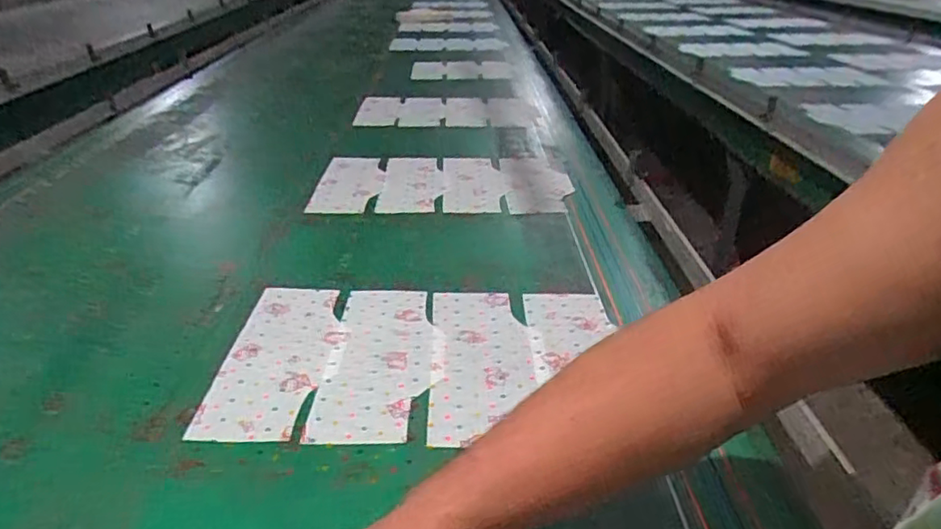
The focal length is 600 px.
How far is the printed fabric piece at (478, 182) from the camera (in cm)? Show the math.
Edges: (443, 186), (505, 186)
True size ~ 12.0 cm
Apparent size = 505 - 443 = 62 px
Distance = focal length * true size / apparent size = 600 * 12.0 / 62 = 116.1 cm
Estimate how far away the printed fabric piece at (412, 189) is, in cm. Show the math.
Edges: (381, 189), (443, 189)
True size ~ 12.1 cm
Apparent size = 443 - 381 = 62 px
Distance = focal length * true size / apparent size = 600 * 12.1 / 62 = 117.1 cm
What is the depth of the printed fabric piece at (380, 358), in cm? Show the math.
Edges: (409, 291), (357, 444)
True size ~ 19.0 cm
Apparent size = sqrt((409 - 357)**2 + (444 - 291)**2) = 162 px
Distance = focal length * true size / apparent size = 600 * 19.0 / 162 = 70.4 cm
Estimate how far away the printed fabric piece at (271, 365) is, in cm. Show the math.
Edges: (183, 439), (338, 291)
True size ~ 25.2 cm
Apparent size = sqrt((338 - 183)**2 + (439 - 291)**2) = 214 px
Distance = focal length * true size / apparent size = 600 * 25.2 / 214 = 70.7 cm
